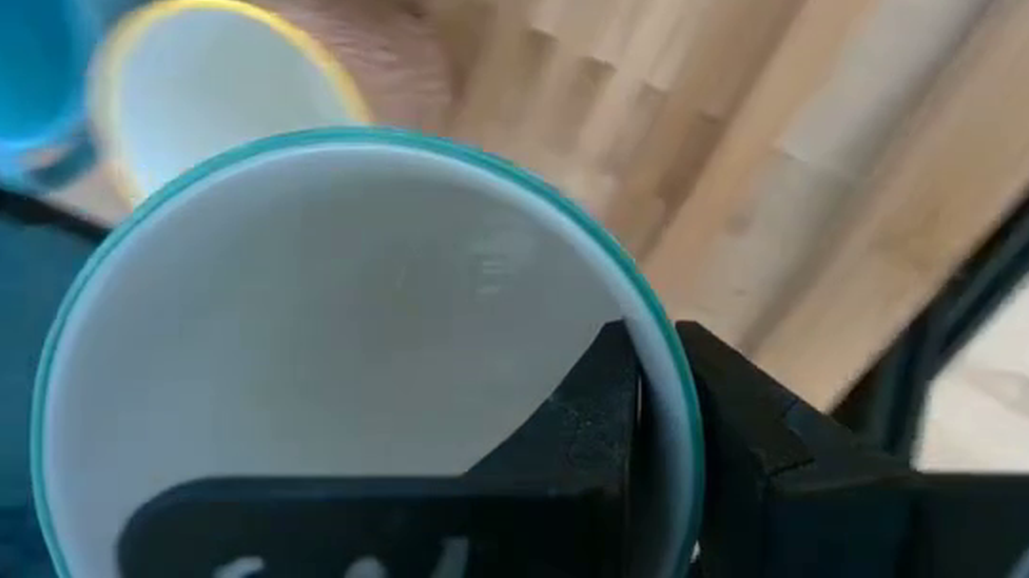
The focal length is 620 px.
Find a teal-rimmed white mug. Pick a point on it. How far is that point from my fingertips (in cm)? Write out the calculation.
Where the fingertips would meet: at (661, 346), depth ≈ 10.9 cm
Teal-rimmed white mug: at (345, 301), depth ≈ 12.3 cm
Ahead = object depth − fingertip depth = 12.3 − 10.9 = 1.4 cm
Right of the fingertips ≈ -6.1 cm
Down from the fingertips ≈ -0.6 cm
Distance = √(ahead² + right² + down²) = √(1.4² + (-6.1)² + (-0.6)²) = 6.3 cm
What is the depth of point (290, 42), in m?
0.169
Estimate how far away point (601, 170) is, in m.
0.285
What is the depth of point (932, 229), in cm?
10.3
